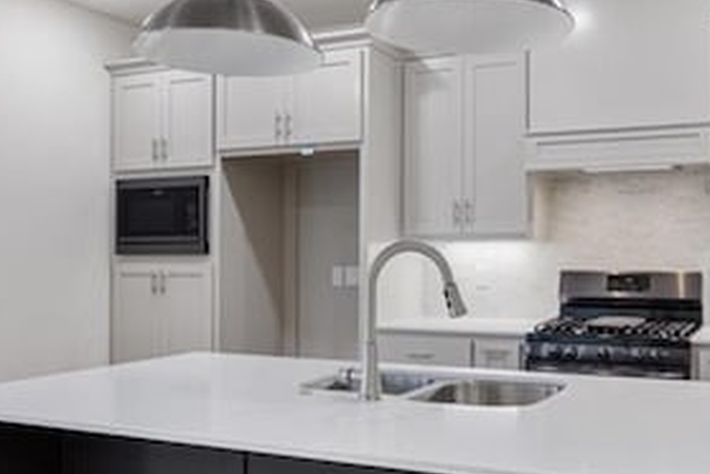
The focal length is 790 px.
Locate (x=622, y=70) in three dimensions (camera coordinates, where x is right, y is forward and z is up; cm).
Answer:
(131, 371, 82)

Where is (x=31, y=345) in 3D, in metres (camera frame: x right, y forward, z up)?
(-1.72, 4.69, -0.60)

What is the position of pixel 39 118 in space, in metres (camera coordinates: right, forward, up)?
(-1.69, 4.78, 0.64)

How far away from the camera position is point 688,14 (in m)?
3.57

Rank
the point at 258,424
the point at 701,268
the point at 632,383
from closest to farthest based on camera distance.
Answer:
1. the point at 258,424
2. the point at 632,383
3. the point at 701,268

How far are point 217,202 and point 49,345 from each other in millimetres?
1220

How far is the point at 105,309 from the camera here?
5.11 meters

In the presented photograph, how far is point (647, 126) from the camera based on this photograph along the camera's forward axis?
3.63 m

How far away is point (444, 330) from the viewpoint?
3.98 metres

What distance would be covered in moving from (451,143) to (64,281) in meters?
2.36

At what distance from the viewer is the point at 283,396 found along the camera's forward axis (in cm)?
222

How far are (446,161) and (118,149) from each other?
2072 mm

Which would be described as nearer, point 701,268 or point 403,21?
point 403,21

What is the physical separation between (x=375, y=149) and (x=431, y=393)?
7.22 ft

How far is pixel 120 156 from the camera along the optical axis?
16.7 ft

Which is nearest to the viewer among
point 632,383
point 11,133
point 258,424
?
point 258,424

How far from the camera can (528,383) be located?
2261mm

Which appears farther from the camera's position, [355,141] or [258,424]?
[355,141]

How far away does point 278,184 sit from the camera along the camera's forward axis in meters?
5.20

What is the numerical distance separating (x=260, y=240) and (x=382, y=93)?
1264mm

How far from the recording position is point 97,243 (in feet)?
16.7

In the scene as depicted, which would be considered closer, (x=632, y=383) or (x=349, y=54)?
(x=632, y=383)

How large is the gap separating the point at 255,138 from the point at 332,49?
672mm
